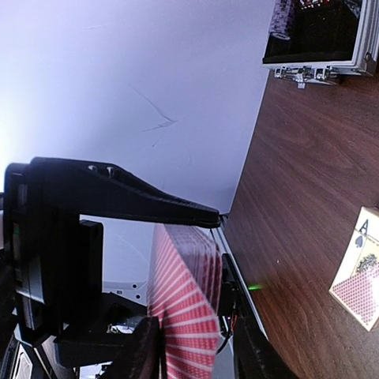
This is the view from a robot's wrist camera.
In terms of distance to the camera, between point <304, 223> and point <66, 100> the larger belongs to point <66, 100>.
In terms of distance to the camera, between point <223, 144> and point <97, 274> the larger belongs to point <223, 144>.
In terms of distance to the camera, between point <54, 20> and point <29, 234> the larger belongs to point <54, 20>.
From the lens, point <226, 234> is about 56.4cm away.
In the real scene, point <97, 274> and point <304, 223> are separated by 25.5cm, point to point.
